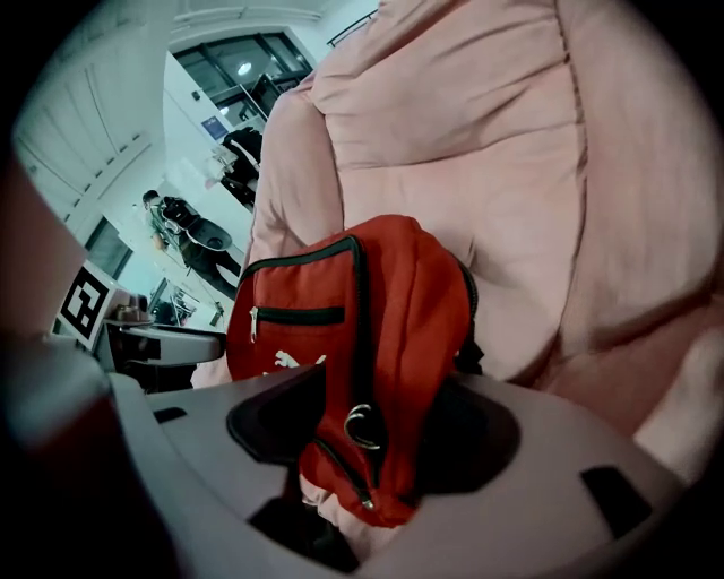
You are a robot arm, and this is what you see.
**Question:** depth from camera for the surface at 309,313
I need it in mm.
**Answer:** It's 156 millimeters away.

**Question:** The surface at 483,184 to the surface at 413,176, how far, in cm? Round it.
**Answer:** That's roughly 9 centimeters.

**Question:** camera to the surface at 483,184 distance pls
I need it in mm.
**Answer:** Looks like 131 millimeters.

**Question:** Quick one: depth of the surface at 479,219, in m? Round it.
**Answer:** I'd say 0.15 meters.

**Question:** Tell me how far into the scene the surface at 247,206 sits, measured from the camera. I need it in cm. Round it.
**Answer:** It's 202 centimeters away.

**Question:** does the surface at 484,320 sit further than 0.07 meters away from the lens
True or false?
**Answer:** True.

